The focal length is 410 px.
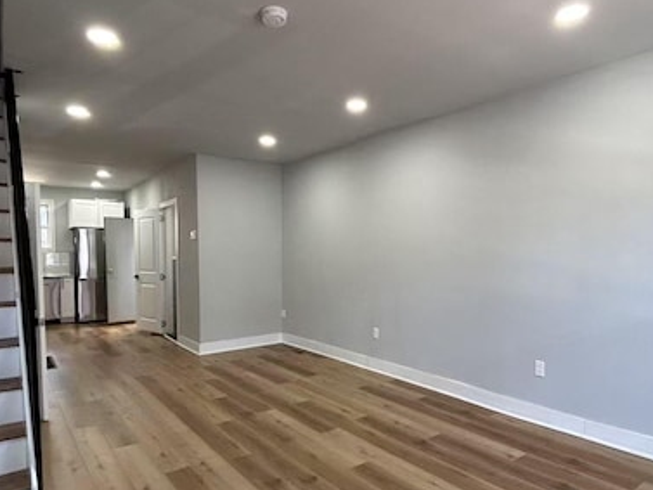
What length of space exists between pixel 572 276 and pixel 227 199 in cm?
428

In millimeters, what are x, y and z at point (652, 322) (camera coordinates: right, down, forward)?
(2128, 515, 2501)

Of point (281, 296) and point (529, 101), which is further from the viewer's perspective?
point (281, 296)

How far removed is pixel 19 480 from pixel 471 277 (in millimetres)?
3346

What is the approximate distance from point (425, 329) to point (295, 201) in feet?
9.14

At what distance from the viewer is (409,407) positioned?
342 cm

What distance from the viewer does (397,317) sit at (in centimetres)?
433

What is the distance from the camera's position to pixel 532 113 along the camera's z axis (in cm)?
323

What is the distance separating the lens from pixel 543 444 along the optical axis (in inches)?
105

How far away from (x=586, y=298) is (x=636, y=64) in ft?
5.17

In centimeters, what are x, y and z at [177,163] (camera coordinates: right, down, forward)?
(-207, -111, 615)

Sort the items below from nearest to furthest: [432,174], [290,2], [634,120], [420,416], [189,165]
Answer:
1. [290,2]
2. [634,120]
3. [420,416]
4. [432,174]
5. [189,165]

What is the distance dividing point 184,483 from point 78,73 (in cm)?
291

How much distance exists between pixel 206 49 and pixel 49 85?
59.2 inches

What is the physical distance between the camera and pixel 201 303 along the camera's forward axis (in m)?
5.40

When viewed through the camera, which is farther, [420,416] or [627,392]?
[420,416]

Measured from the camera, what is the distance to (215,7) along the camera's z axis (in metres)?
2.35

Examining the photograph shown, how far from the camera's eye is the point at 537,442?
8.86 feet

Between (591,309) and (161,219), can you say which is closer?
(591,309)

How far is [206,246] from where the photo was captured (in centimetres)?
552

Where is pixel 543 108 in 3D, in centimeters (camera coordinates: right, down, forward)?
(168, -103, 317)

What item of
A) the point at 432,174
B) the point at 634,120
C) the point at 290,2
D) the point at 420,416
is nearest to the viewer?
the point at 290,2

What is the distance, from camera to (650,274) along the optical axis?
2534 millimetres
